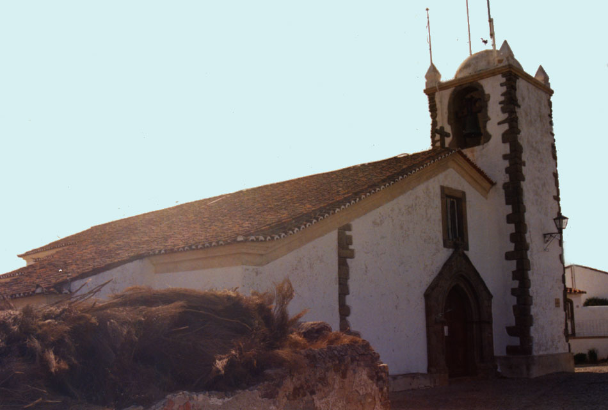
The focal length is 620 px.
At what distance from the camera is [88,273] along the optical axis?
41.8 feet

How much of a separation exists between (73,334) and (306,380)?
6.11 feet

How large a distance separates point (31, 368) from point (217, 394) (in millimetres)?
1184

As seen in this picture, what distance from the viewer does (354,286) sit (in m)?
11.9

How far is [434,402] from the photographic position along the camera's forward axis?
11.1 meters

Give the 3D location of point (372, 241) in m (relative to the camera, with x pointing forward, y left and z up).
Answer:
(12.47, -1.39, -0.73)

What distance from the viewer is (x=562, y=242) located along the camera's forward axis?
17922 mm

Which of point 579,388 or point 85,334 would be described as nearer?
point 85,334

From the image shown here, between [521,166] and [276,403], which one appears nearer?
[276,403]

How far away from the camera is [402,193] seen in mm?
13375

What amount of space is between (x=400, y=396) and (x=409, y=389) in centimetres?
101

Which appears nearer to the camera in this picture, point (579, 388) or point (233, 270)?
point (233, 270)

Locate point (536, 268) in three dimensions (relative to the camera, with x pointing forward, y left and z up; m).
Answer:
(16.61, -6.26, -1.72)

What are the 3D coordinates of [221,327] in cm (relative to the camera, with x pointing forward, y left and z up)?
(474, 64, -94)

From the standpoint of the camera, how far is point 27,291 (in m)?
12.9

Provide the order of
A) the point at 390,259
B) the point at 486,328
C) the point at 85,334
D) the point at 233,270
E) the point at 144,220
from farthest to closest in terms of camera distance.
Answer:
the point at 144,220
the point at 486,328
the point at 390,259
the point at 233,270
the point at 85,334

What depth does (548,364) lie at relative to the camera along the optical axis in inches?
649

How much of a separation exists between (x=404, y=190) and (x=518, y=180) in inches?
177

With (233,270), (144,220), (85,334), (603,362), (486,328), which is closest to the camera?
(85,334)

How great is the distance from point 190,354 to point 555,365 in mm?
15130

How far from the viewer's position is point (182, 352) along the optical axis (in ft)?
14.0

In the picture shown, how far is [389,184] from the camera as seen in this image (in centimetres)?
1270

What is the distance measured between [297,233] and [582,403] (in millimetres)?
6036
